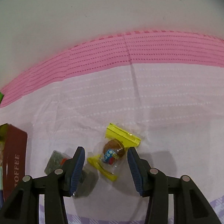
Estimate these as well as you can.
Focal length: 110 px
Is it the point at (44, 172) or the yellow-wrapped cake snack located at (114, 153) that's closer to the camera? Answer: yellow-wrapped cake snack located at (114, 153)
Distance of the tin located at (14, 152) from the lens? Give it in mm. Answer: 132
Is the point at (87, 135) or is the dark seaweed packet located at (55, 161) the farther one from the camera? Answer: point at (87, 135)
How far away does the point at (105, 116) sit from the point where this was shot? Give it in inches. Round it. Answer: 6
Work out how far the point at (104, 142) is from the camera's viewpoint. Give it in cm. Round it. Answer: 14
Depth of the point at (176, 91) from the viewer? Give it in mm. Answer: 157
